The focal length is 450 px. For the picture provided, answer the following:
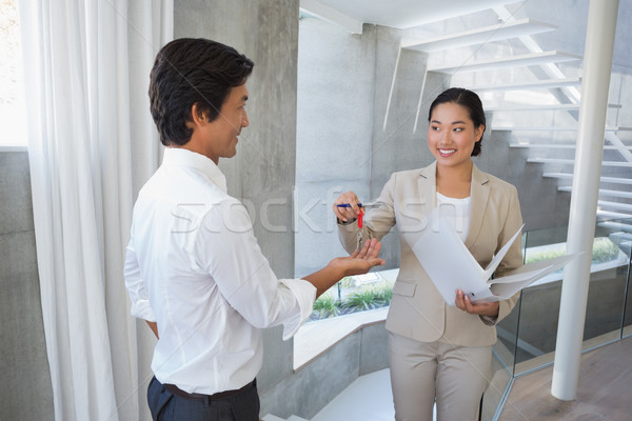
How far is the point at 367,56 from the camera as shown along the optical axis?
456 centimetres

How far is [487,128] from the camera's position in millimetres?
5211

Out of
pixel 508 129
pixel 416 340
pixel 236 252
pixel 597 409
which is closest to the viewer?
pixel 236 252

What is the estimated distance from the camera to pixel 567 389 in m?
2.64

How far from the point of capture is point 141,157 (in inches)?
70.2

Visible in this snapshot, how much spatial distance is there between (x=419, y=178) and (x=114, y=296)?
3.97 ft

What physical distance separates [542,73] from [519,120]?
0.65 m

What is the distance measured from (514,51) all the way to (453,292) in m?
5.07

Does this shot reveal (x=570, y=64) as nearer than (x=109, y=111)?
No

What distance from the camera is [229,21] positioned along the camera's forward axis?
6.98 feet

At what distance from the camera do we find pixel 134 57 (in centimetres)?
171

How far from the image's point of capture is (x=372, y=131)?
4758 millimetres

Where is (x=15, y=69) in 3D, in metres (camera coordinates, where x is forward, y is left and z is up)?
(1.45, 0.97, 0.45)

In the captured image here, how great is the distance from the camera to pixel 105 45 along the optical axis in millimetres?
1570

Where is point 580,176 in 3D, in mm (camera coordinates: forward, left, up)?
(2457, -1441, 186)

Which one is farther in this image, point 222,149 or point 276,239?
point 276,239

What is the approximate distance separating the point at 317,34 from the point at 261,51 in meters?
2.14

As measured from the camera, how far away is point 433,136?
1.55 meters

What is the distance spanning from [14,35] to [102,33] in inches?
10.4

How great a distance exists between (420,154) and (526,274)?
3892 millimetres

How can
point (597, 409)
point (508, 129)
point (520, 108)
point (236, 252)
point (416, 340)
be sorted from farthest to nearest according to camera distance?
point (508, 129)
point (520, 108)
point (597, 409)
point (416, 340)
point (236, 252)

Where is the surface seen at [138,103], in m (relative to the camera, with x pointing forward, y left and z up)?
(1.75, 0.69, 0.41)

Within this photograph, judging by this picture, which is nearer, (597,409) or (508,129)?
(597,409)
